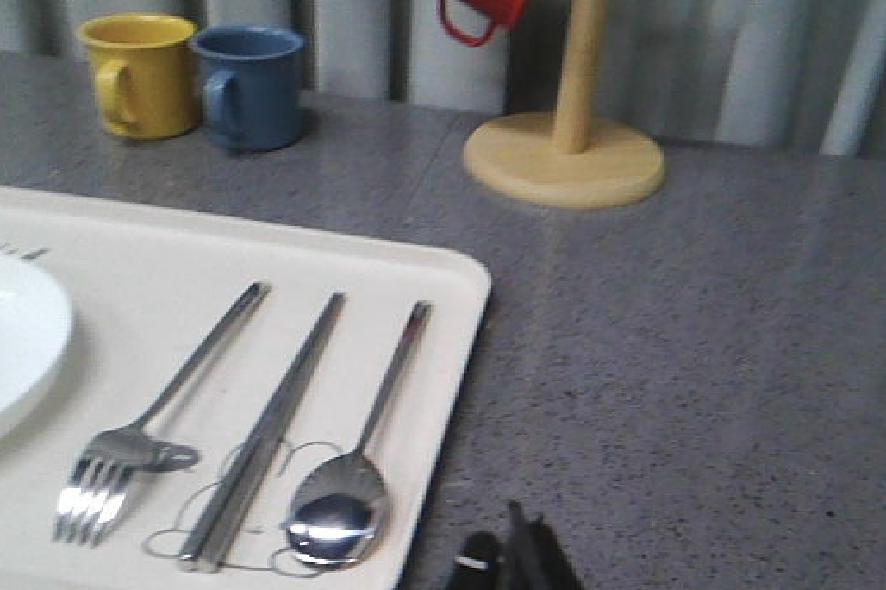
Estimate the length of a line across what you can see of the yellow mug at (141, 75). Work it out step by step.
Real span ≈ 6.7 cm
Edge pixels: (93, 77), (193, 73)
Span in the image = √((193 - 93)² + (77 - 73)²) = 100 px
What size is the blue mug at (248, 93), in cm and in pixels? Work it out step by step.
Real span ≈ 9.3 cm
Edge pixels: (248, 25), (248, 149)
Span in the image = 149 - 25 = 124 px
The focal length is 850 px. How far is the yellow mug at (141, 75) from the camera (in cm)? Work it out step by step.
Distance from the camera = focal length × real span / span in the image = 850 × 6.7 / 100 = 57.0 cm
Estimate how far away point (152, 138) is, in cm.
61.1
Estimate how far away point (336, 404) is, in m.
0.39
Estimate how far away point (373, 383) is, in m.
0.40
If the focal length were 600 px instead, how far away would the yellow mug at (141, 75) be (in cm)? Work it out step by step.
Distance from the camera = focal length × real span / span in the image = 600 × 6.7 / 100 = 40.2 cm
